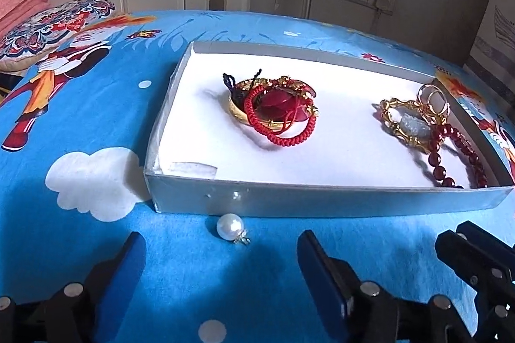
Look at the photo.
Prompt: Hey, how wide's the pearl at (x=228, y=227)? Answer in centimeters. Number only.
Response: 1.4

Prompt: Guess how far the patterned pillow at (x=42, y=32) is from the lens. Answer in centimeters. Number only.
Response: 47.0

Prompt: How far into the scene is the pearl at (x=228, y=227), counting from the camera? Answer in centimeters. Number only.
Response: 13.4

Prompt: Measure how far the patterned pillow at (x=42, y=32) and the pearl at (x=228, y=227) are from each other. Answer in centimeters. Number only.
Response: 64.7

